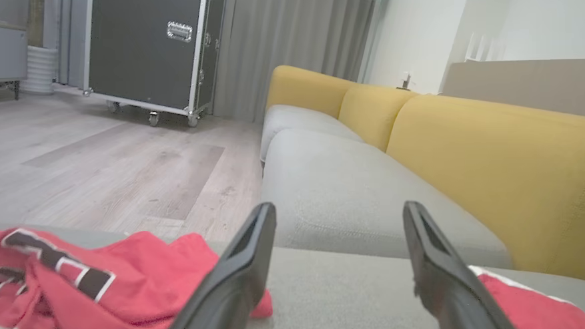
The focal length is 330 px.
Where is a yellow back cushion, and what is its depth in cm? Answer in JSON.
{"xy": [563, 177], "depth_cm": 73.4}
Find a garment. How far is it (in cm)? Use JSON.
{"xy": [35, 307], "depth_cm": 19.5}
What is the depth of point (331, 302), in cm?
33.7
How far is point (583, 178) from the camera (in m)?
0.704
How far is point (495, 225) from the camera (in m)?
0.893
